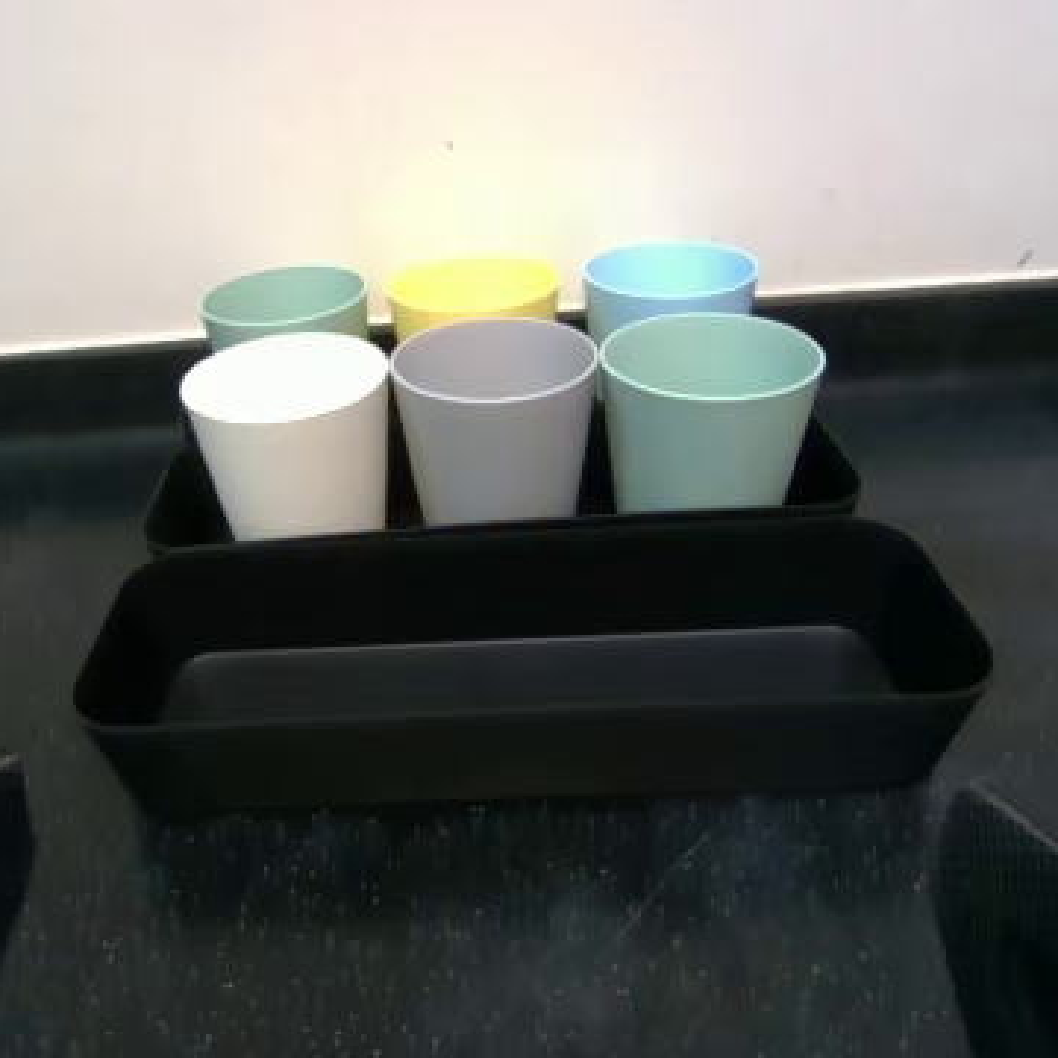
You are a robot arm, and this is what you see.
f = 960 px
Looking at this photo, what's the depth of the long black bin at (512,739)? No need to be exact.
26 cm
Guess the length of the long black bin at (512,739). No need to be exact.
26 cm
